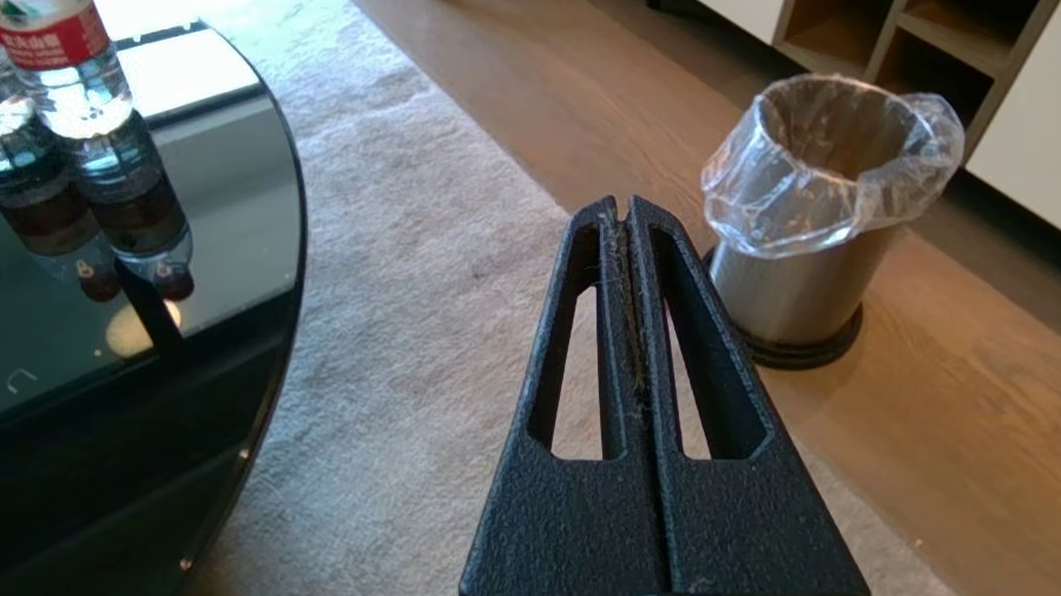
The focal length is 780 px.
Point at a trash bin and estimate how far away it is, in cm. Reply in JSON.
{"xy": [877, 139], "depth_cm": 90.3}
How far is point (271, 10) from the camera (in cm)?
152.5
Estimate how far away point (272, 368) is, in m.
0.425
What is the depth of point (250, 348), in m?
0.433
